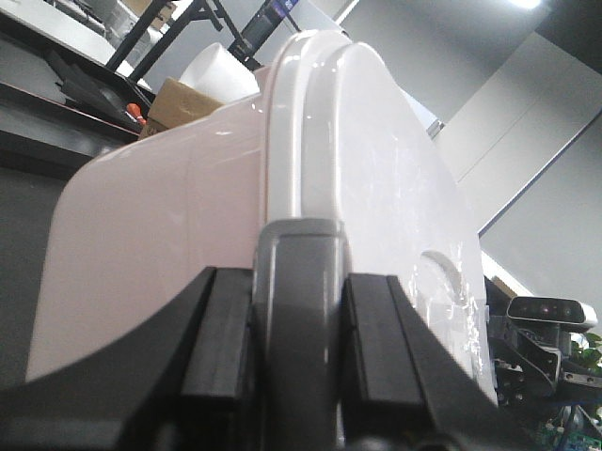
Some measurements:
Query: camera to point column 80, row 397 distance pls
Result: 6.2 centimetres
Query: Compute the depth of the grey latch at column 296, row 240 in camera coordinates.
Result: 10.8 centimetres
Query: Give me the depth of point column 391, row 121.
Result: 19.1 centimetres
